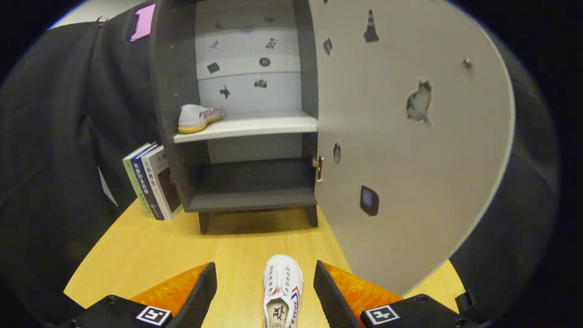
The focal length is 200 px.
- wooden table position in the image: (160,254)
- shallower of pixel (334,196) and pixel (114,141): pixel (334,196)
